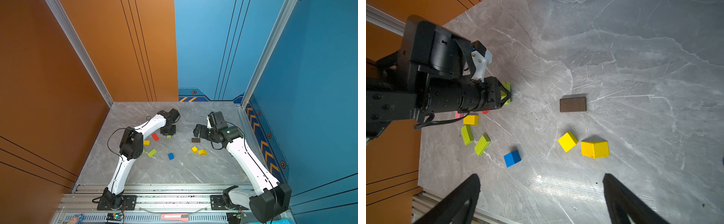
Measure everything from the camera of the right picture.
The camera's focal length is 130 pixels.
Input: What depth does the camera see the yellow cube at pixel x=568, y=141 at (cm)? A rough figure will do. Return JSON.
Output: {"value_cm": 27}
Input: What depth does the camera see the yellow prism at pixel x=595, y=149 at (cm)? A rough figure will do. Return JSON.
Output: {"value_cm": 25}
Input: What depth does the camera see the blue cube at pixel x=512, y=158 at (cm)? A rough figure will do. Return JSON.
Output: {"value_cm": 33}
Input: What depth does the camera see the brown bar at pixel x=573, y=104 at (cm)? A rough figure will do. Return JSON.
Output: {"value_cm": 29}
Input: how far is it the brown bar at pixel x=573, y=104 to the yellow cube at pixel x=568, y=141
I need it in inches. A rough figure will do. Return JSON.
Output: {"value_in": 3}
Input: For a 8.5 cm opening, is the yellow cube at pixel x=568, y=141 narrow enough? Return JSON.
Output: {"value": true}
